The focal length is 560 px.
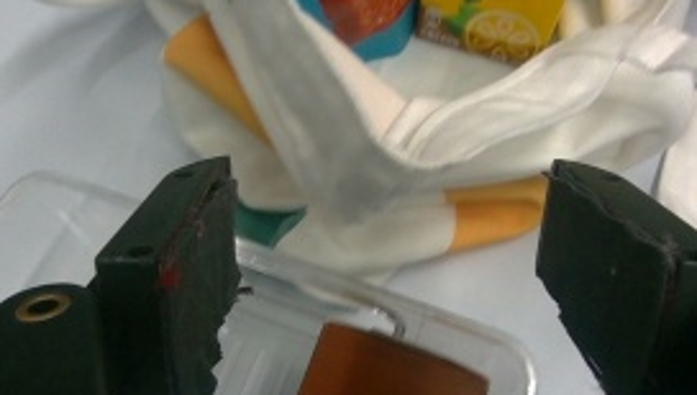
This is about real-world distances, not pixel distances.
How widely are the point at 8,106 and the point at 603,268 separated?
28.9 centimetres

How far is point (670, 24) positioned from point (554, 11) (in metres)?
0.045

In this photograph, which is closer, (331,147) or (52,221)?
(331,147)

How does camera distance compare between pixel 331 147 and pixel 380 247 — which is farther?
pixel 380 247

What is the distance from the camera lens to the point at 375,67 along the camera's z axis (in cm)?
27.9

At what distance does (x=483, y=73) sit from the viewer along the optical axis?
0.277 m

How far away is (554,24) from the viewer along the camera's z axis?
0.247m

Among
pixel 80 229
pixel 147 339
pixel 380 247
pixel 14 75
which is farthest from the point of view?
pixel 14 75

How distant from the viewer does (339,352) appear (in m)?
0.155

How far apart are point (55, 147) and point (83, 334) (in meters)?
0.231

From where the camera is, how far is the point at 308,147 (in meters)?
0.153

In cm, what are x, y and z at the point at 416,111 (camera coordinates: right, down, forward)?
(2.3, -3.0, 19.3)

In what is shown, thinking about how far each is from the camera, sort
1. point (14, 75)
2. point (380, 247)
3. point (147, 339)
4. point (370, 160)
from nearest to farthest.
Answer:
point (147, 339), point (370, 160), point (380, 247), point (14, 75)

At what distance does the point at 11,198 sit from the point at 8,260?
0.101 ft

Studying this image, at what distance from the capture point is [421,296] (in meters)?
0.224

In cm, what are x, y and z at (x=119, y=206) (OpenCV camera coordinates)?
(-10.3, 0.4, 24.7)

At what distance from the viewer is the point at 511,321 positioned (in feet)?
0.721

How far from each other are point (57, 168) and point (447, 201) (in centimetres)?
18.0

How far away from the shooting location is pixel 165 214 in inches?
3.23

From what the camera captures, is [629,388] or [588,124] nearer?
[629,388]

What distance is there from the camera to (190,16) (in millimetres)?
229

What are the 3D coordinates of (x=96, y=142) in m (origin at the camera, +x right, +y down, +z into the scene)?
(-0.121, -0.026, 0.263)

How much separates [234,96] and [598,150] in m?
0.133
